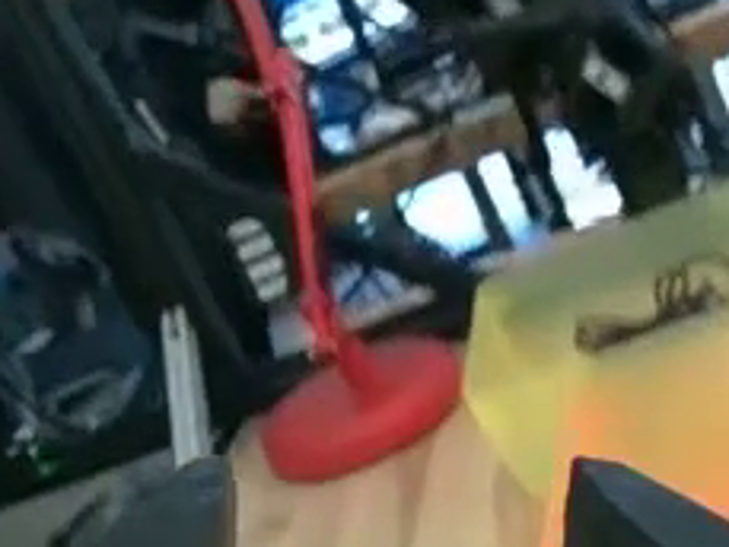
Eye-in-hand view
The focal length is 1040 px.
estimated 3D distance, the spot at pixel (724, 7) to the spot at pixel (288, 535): 157.6 cm.
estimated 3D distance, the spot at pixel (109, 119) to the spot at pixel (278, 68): 13.9 cm.
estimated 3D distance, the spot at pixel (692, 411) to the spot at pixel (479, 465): 16.0 cm.
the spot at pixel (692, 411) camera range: 46.1 cm.
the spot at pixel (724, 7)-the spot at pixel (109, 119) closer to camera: The spot at pixel (109, 119).
